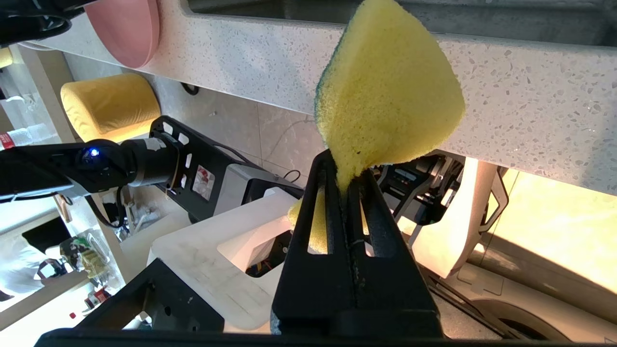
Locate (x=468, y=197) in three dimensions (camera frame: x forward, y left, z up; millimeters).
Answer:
(940, -488, -66)

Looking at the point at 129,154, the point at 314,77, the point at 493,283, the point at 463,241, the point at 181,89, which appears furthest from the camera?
the point at 181,89

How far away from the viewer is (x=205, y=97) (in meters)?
1.92

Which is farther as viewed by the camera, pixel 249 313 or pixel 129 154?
pixel 129 154

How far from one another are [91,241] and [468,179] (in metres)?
1.58

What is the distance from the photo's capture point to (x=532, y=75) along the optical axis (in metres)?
0.23

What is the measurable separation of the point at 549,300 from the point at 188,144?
4.359 ft

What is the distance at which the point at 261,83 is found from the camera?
40.0cm

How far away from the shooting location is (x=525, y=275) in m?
1.17

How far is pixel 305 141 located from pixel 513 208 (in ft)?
3.06

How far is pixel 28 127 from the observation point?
1.22 meters

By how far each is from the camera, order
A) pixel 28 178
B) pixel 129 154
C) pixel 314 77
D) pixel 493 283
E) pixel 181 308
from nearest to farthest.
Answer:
pixel 181 308 < pixel 314 77 < pixel 28 178 < pixel 129 154 < pixel 493 283

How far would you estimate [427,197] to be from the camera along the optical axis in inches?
44.20

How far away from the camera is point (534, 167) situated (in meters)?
0.26

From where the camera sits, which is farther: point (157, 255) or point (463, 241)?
point (463, 241)

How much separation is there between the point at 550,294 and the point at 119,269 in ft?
5.81

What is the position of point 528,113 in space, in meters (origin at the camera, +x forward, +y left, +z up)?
(0.244, -0.175, 0.049)

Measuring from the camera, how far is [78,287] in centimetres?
328.9

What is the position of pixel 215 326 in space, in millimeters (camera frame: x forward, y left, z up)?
(251, 75, -123)

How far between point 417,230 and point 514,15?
87.5 centimetres

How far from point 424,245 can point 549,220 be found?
1.415 ft

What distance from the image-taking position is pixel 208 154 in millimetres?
571

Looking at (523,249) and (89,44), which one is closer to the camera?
(89,44)
